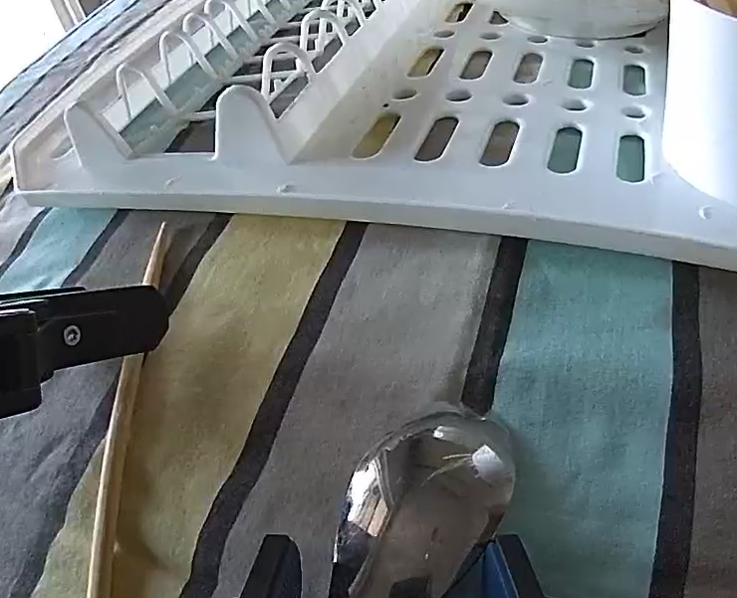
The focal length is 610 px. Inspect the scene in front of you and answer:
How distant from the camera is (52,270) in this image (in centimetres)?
22.2

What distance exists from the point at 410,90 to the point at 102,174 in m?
0.131

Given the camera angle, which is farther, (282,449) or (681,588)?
(282,449)

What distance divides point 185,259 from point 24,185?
108 millimetres

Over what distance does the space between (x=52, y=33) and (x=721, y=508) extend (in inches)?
53.97

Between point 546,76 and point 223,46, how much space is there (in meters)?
0.160

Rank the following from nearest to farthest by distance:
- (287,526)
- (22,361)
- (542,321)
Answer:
(22,361)
(287,526)
(542,321)

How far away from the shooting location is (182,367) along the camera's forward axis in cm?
17.2

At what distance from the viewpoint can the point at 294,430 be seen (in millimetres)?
151

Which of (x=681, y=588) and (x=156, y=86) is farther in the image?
(x=156, y=86)

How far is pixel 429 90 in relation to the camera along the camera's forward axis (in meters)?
0.239

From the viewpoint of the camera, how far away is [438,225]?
0.600 feet

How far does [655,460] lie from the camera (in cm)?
12.5

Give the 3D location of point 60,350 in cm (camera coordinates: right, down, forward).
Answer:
(-7.5, 1.0, 13.6)

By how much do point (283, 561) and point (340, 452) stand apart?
0.045 metres

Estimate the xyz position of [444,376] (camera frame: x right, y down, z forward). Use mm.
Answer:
(19, 19, 152)

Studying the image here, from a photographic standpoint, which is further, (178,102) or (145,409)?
(178,102)

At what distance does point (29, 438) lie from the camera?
16.7cm

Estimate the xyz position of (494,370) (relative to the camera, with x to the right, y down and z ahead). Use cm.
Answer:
(3.1, 1.7, 15.0)

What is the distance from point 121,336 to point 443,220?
9.8 cm

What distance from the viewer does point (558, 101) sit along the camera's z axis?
0.717ft

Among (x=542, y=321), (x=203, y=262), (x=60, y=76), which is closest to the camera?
(x=542, y=321)

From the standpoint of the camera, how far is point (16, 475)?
0.158 metres
